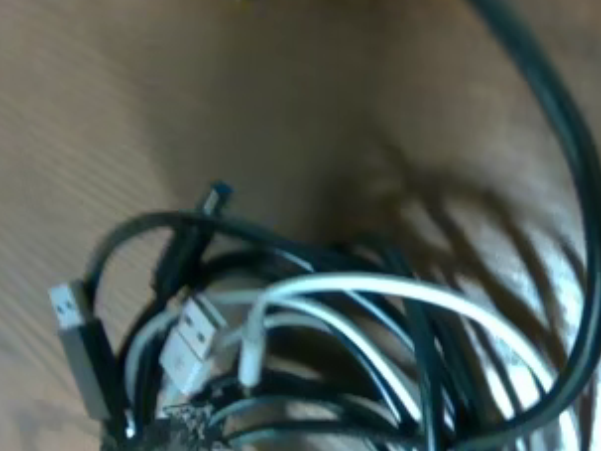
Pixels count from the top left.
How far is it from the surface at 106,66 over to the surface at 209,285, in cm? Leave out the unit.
9.1

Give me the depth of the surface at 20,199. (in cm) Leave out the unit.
29.0

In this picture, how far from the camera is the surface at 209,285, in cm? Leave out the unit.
21.1

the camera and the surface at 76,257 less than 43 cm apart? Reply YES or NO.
YES

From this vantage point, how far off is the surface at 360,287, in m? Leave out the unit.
0.157

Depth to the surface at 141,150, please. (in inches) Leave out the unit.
9.3

